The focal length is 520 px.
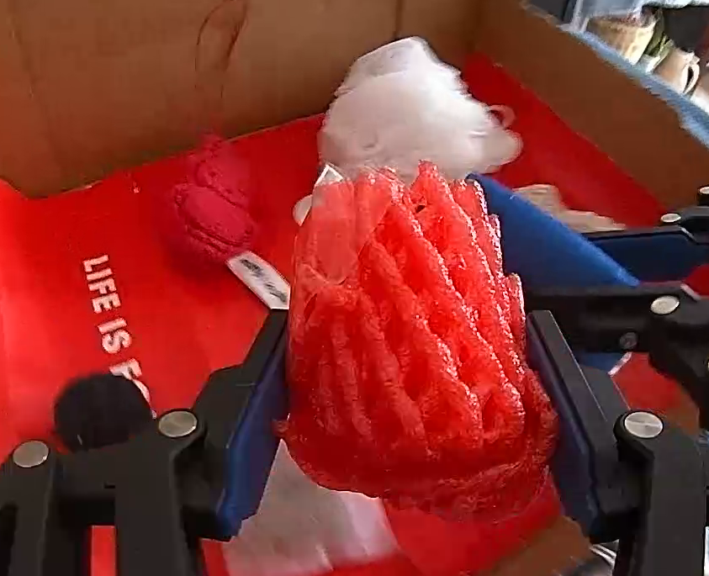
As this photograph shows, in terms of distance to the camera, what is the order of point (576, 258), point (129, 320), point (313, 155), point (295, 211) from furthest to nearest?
point (313, 155) → point (295, 211) → point (129, 320) → point (576, 258)

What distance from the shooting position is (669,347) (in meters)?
0.107

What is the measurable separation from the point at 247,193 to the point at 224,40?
82 millimetres

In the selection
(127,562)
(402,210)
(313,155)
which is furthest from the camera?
(313,155)

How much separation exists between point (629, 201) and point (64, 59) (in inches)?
11.96

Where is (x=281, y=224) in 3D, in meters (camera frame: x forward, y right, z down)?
(0.252, -0.036, -0.030)

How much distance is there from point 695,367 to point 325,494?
0.125 m

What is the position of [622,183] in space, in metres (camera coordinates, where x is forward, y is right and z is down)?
(0.260, 0.150, -0.054)

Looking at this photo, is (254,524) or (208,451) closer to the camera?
(208,451)

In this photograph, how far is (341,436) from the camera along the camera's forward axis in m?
0.091

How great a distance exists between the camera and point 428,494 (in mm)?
86

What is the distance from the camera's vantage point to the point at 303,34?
0.847ft

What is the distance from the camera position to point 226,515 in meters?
0.073

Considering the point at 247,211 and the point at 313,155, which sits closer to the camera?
the point at 247,211

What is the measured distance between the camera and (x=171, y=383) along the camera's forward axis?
0.657ft

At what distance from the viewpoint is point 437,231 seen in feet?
0.346

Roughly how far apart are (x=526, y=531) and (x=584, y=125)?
0.736 feet

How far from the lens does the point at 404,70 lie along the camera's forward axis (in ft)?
0.753

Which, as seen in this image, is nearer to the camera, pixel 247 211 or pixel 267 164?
pixel 247 211

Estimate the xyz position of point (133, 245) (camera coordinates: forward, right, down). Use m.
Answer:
(0.240, -0.109, -0.017)

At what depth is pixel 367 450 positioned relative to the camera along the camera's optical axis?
88 mm

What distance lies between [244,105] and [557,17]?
2.707 ft

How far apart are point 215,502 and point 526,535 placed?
0.135 meters
